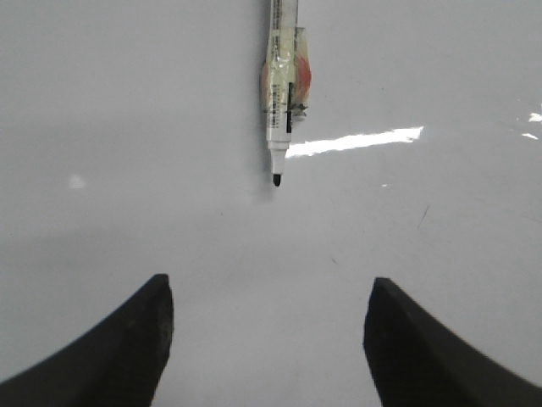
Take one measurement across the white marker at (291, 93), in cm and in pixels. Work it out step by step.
Physical size: about 2.9 cm
Edge pixels: (261, 93), (309, 93)
Size in the image = 309 - 261 = 48 px
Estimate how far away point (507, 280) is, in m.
0.272
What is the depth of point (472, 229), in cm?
26.8
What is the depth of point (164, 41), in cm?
25.0
